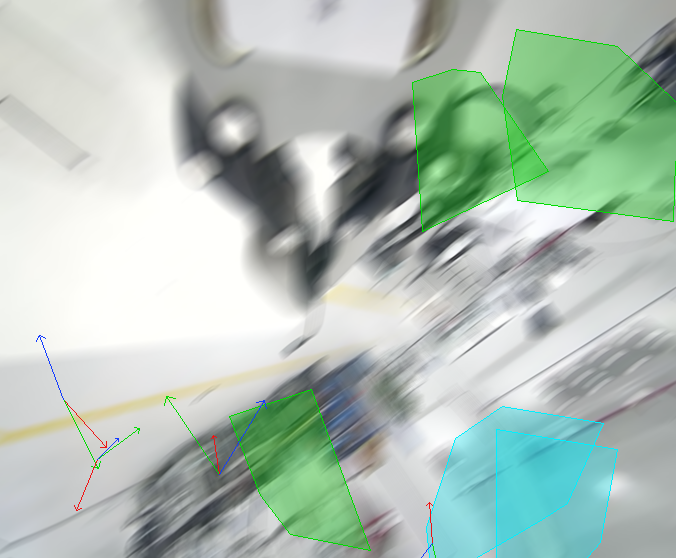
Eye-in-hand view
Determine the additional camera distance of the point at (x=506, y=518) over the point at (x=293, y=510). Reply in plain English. The point at (x=506, y=518) sits 0.85 metres further back.
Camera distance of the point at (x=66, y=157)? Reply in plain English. About 0.24 metres from the camera.
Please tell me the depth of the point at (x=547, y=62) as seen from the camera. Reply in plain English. It's about 1.69 metres away.
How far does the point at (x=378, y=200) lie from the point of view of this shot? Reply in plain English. Estimated at 0.07 metres.
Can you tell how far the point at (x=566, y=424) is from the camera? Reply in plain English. Approximately 5.68 metres.
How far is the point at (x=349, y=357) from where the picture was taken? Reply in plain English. Somewhere near 5.23 metres.
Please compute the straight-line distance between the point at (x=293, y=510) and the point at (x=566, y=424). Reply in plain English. That's roughly 6.68 metres.
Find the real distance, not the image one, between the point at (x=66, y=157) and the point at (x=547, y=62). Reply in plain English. The distance is about 2.88 metres.
